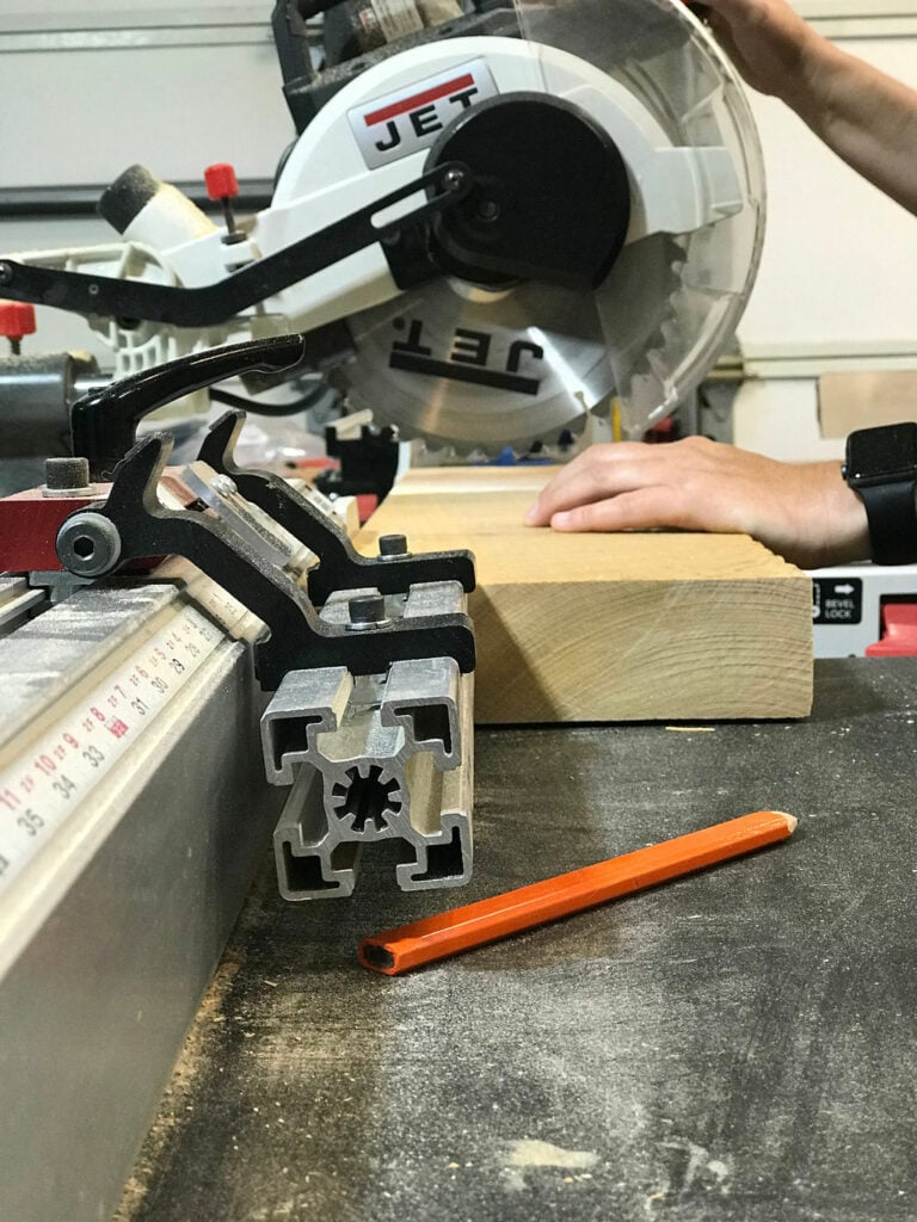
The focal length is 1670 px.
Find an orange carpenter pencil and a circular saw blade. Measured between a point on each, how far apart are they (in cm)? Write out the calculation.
Orange carpenter pencil: pixel (570, 892), depth ≈ 48.8 cm
Circular saw blade: pixel (479, 363), depth ≈ 81.3 cm
Difference in the image plane ≈ 20.4 cm
Depth difference = 81.3 - 48.8 = 32.5 cm
Total distance = √(difference in the image plane² + depth difference²) = √(20.4² + 32.5²) = 38.4 cm
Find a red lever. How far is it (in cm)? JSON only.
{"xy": [225, 196], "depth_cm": 82.3}
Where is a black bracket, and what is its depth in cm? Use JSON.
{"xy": [245, 579], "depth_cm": 48.7}
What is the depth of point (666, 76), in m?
0.77
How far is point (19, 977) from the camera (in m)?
0.37
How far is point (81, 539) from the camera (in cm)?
48.7
